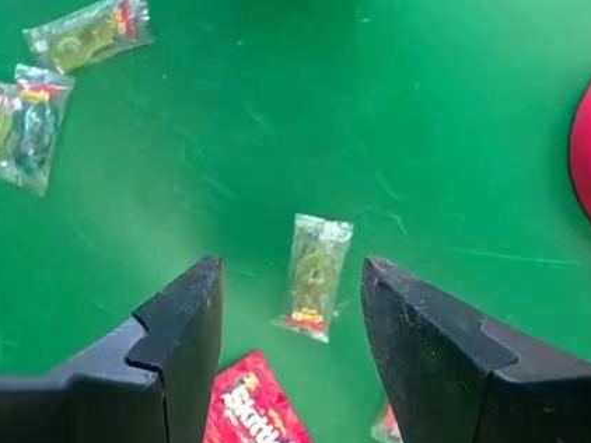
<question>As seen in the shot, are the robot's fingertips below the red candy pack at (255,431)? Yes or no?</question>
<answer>No</answer>
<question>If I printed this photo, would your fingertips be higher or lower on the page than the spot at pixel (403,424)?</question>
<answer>Higher</answer>
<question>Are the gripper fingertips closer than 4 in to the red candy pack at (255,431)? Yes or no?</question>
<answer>No</answer>
